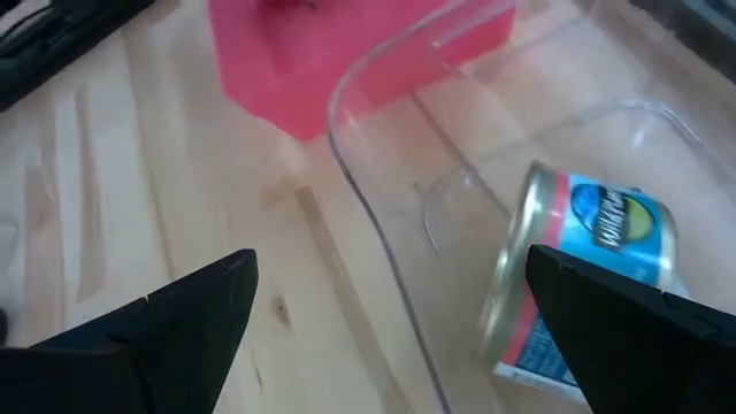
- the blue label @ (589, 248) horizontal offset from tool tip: right by 5.8 centimeters
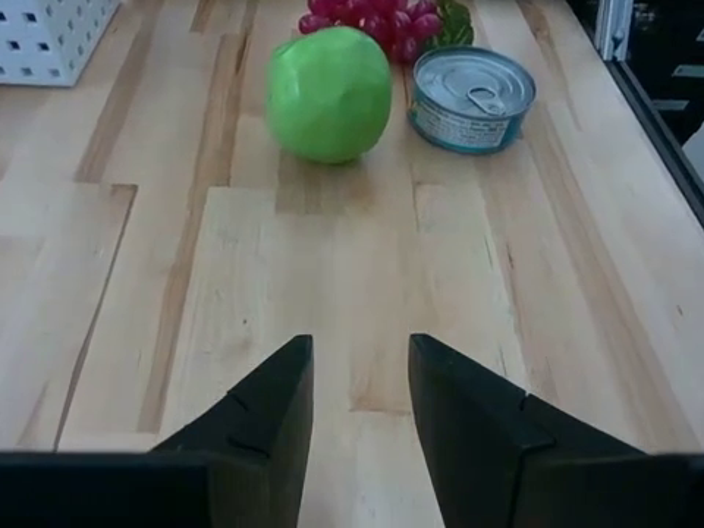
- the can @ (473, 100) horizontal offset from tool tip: right by 9.2 centimeters
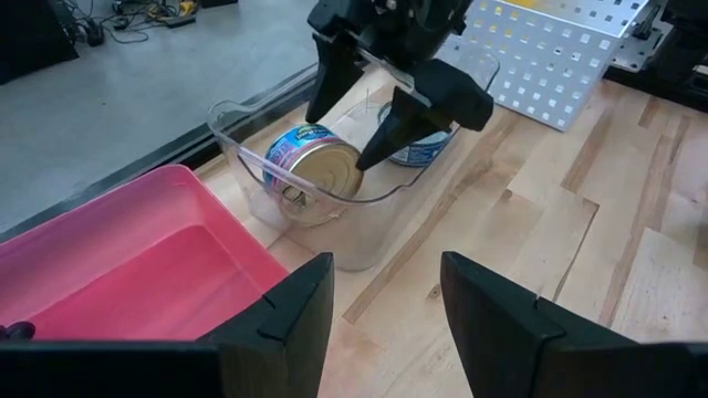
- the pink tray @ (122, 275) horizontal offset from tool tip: left by 21.0 centimeters
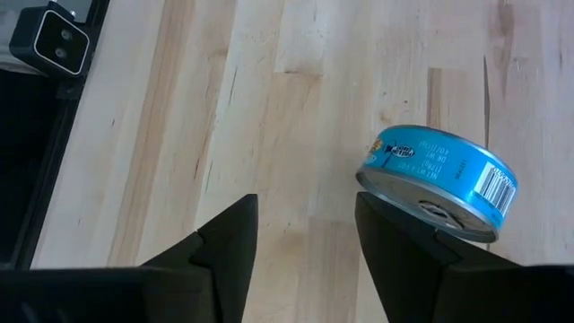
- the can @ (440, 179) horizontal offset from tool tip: right by 6.6 centimeters
